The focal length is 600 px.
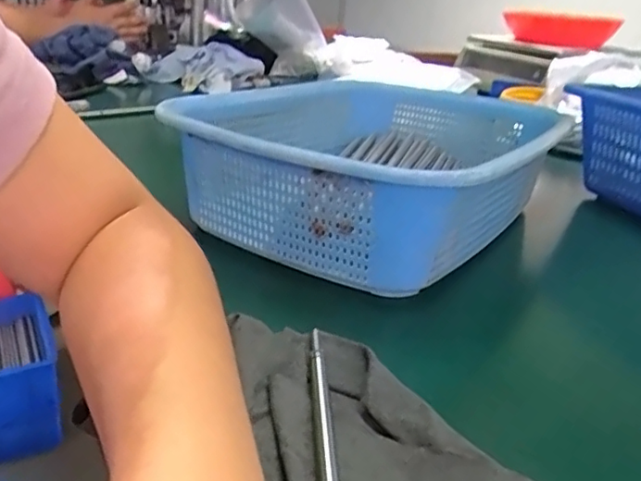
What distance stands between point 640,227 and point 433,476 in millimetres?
425

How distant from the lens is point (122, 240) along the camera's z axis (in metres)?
0.265

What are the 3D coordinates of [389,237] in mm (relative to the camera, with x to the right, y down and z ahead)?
(40, -2, 348)

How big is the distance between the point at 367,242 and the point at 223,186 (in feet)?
0.352

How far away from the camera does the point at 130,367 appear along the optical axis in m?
0.201

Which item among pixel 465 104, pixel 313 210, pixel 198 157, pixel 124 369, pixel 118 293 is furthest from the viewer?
pixel 465 104

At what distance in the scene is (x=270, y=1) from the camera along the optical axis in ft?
3.592

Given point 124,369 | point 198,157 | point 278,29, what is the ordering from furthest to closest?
point 278,29 > point 198,157 > point 124,369

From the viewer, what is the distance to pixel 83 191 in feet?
0.876

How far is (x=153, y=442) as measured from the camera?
0.166m

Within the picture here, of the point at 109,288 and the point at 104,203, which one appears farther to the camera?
the point at 104,203

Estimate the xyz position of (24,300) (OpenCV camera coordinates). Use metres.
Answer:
(-0.653, 0.132, 1.315)

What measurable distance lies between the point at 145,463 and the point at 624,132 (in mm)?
503

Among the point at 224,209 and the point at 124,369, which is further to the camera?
the point at 224,209

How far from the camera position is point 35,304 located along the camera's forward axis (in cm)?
128.9

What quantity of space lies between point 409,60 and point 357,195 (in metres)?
0.809

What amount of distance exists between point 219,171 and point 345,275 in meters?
0.107

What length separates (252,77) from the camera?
950 mm

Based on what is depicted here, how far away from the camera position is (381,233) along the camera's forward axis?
13.68 inches

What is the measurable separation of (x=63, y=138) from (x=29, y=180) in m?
0.024

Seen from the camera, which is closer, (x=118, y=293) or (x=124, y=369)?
(x=124, y=369)

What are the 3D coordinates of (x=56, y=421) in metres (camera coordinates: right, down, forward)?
(-0.519, 0.357, 1.173)

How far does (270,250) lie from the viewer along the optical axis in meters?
0.394
